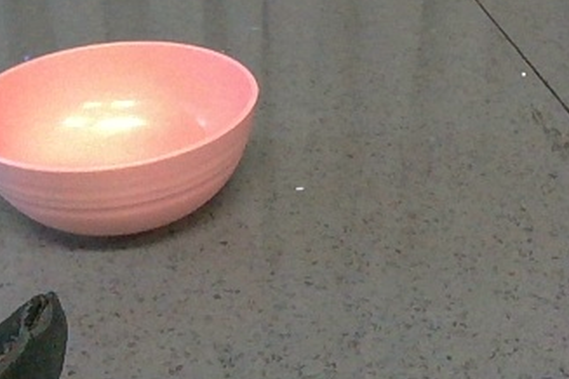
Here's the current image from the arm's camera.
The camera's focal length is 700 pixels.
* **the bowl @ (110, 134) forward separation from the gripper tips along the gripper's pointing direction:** 0.264 meters.
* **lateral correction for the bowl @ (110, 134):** Left.
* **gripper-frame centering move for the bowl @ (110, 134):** Left by 0.098 meters; down by 0.115 meters.
